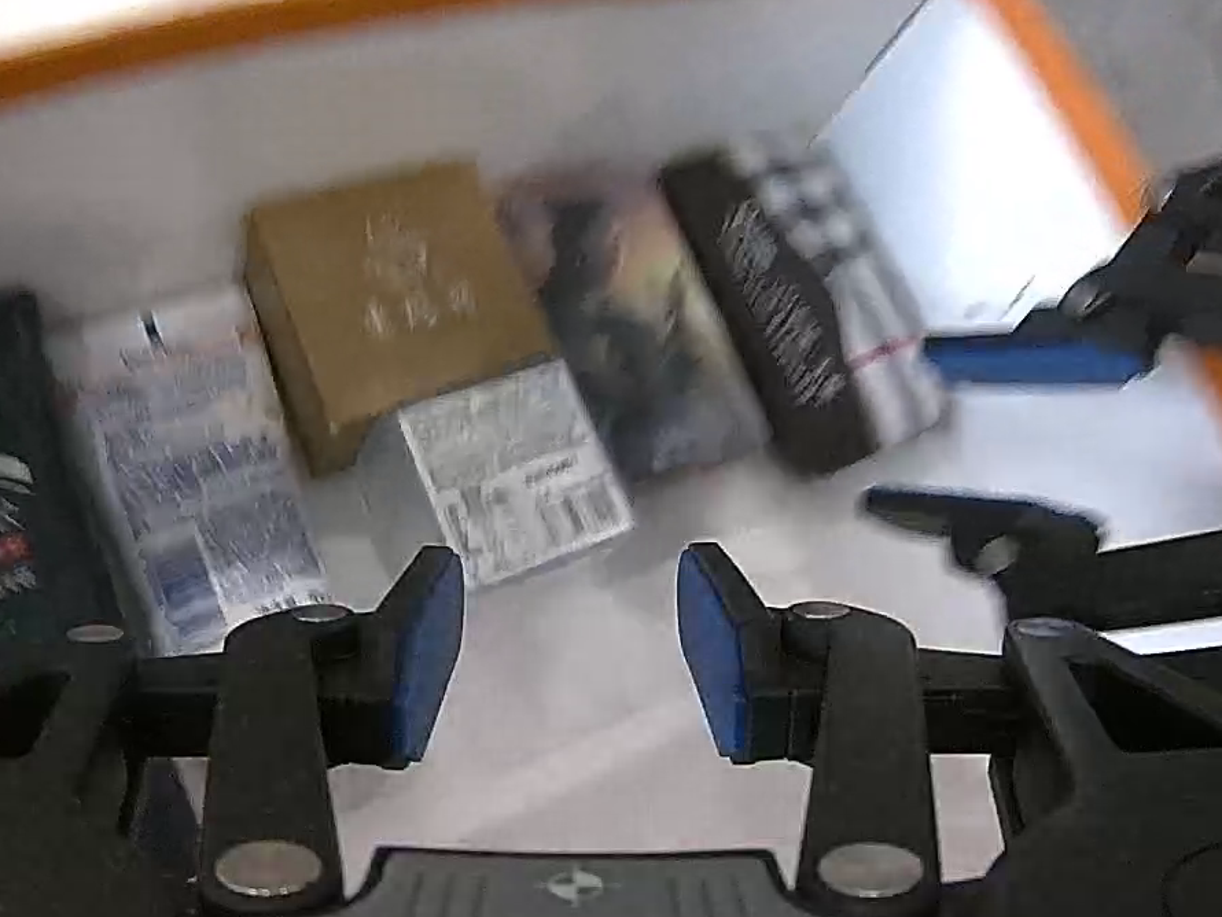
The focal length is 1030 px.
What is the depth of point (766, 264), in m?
0.303
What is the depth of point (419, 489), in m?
0.217
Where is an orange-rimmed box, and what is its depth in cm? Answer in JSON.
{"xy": [350, 15], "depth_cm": 19.0}
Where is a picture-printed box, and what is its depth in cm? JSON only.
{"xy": [639, 345], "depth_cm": 27.4}
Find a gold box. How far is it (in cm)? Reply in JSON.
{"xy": [394, 310], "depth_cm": 23.2}
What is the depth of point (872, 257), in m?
0.321
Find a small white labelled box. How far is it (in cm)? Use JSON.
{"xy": [522, 475], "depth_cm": 22.2}
